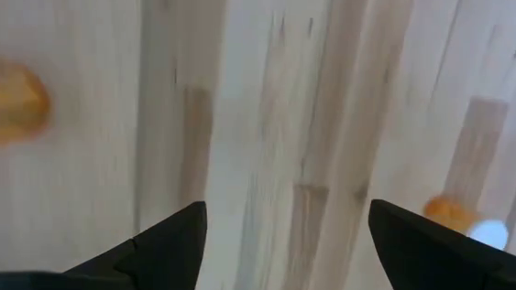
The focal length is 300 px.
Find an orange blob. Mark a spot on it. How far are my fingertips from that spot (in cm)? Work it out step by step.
Where the fingertips would meet: pixel (288, 215), depth ≈ 11.0 cm
Orange blob: pixel (5, 95), depth ≈ 27.5 cm
Forward = object depth - fingertip depth = 27.5 - 11.0 = 16.5 cm
Right of the fingertips ≈ -24.8 cm
Down from the fingertips ≈ -8.3 cm
Total distance = √(forward² + right² + down²) = √(16.5² + (-24.8)² + (-8.3)²) = 30.9 cm
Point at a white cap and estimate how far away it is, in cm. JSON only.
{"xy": [488, 231], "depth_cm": 26.5}
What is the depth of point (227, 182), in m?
0.311
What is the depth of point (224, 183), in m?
0.311
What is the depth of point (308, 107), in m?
0.298
